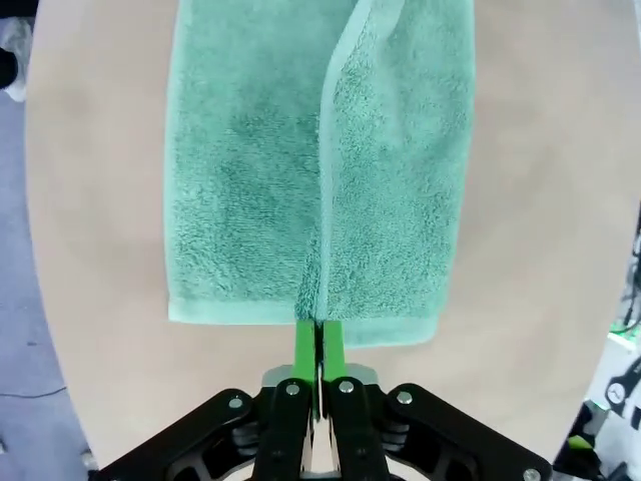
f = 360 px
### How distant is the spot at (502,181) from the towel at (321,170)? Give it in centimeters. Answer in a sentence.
It's about 14.8 centimeters.

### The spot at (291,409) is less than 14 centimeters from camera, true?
Yes.

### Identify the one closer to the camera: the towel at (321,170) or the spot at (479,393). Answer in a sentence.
The towel at (321,170) is the nearer one.

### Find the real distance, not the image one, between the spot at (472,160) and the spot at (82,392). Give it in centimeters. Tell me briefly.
Approximately 35.0 centimeters.

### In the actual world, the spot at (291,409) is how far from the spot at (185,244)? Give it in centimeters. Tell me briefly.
Around 15.3 centimeters, point to point.

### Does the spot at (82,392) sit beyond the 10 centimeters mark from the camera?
Yes.

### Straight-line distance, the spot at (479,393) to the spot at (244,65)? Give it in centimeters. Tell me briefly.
~34.6 centimeters

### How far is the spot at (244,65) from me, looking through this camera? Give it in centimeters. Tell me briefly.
About 19.7 centimeters.

